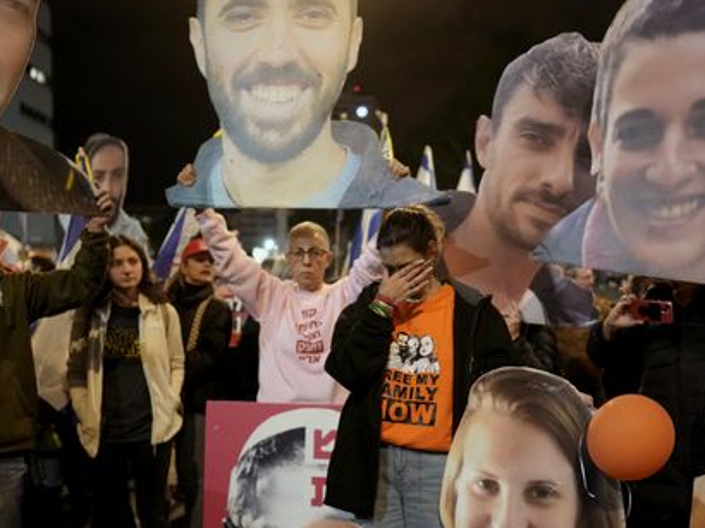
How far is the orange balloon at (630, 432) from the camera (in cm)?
220.5
